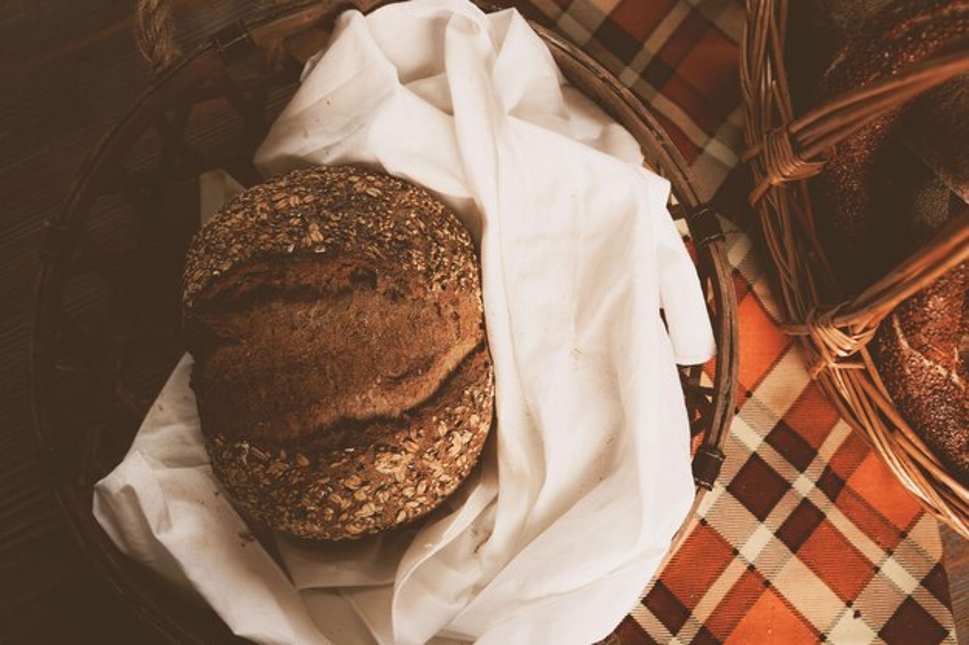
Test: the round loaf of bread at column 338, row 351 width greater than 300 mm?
Nope
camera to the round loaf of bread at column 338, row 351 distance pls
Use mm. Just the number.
625
